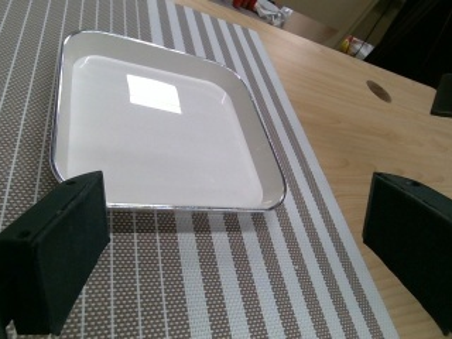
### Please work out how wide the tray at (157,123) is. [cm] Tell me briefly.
From the image, the width of the tray at (157,123) is estimated at 14.9 cm.

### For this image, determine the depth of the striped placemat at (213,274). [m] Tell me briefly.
The striped placemat at (213,274) is at a depth of 0.174 m.

